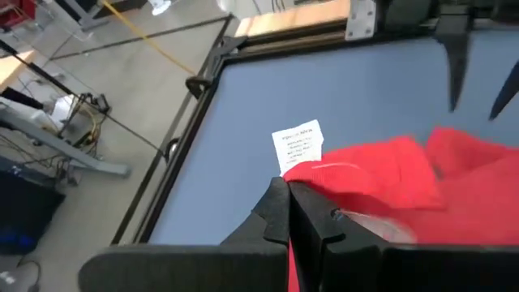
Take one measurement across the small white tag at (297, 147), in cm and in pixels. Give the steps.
Physical size ≈ 8.0 cm
Endpoints: (276, 154), (323, 139)
Size in pixels = √((323 − 276)² + (154 − 139)²) = 49 px
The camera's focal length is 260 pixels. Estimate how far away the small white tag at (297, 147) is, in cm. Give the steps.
Distance from the camera = focal length × physical size ÷ size in pixels = 260 × 8.0 ÷ 49 = 42.4 cm
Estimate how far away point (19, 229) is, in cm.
181.2
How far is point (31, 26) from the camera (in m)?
3.59
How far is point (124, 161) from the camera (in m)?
2.01
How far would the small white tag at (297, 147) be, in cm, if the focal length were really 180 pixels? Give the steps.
Distance from the camera = focal length × physical size ÷ size in pixels = 180 × 8.0 ÷ 49 = 29.4 cm
